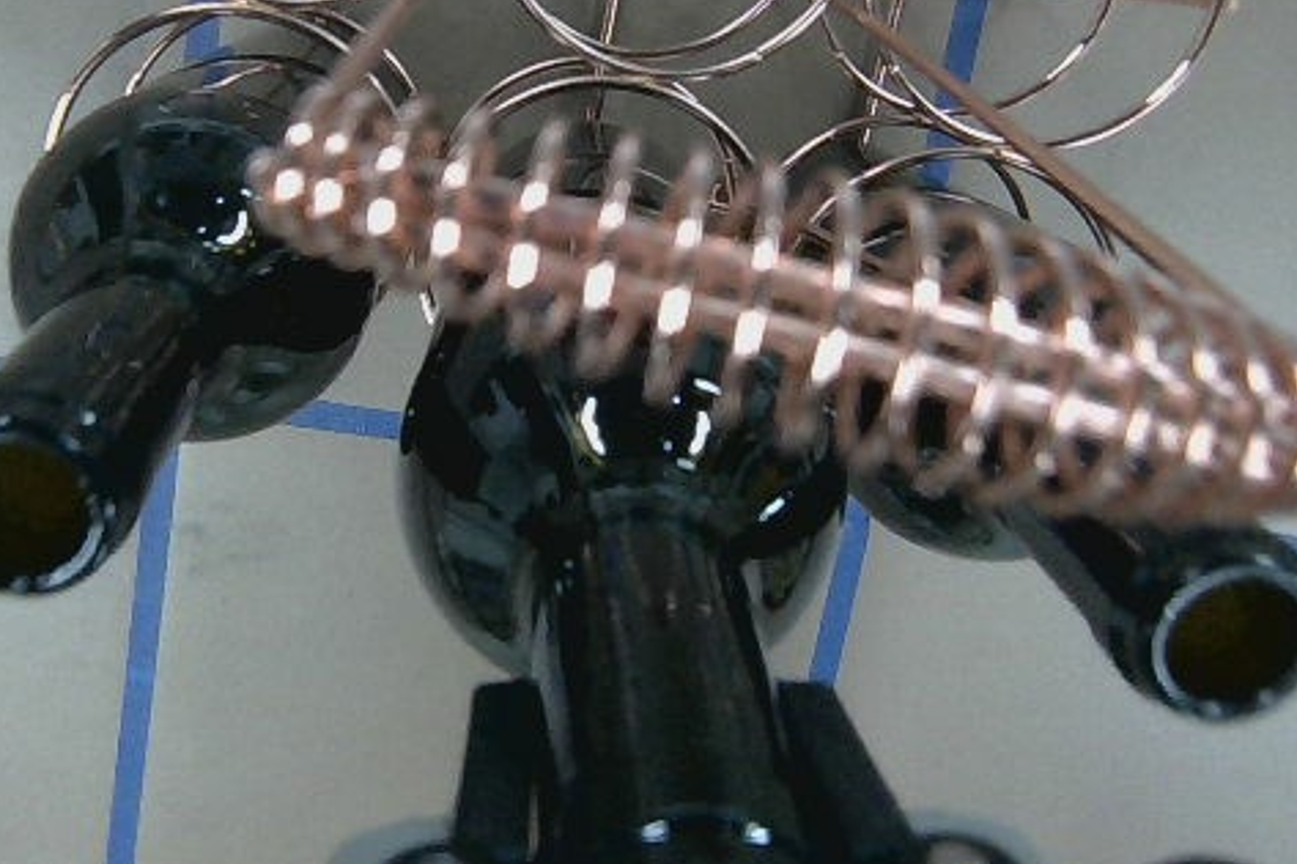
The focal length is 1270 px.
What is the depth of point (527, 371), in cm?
17.9
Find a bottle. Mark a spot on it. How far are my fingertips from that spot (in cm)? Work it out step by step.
Where the fingertips would meet: at (655, 759), depth: about 16.0 cm
Bottle: at (174, 319), depth: about 19.2 cm
Ahead = object depth - fingertip depth = 19.2 - 16.0 = 3.2 cm
Right of the fingertips: about -7.1 cm
Down from the fingertips: about -5.5 cm
Straight-line distance = sqrt(ahead^2 + right^2 + down^2) = sqrt(3.2^2 + (-7.1)^2 + (-5.5)^2) = 9.5 cm
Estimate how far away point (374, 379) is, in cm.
42.0
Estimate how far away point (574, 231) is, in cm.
16.5
